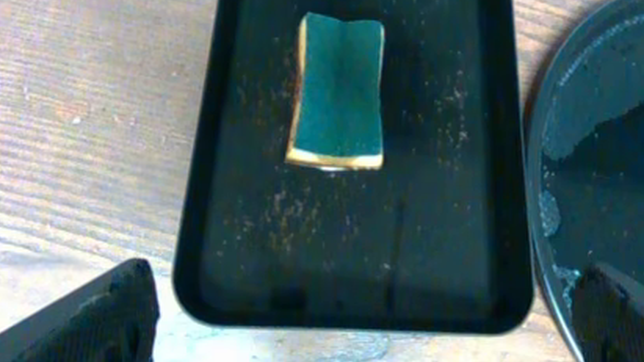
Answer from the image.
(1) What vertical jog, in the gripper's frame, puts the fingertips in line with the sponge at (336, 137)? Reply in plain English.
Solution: In the end effector's frame, the vertical correction needed to align with the sponge at (336, 137) is 0.070 m down.
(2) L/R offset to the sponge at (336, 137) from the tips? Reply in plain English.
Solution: Taken left-right from the claw, the sponge at (336, 137) is located 0.017 m to the left.
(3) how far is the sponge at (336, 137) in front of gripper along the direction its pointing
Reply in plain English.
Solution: In the pointing direction, the distance still to close between the jaws and the sponge at (336, 137) is 0.183 m.
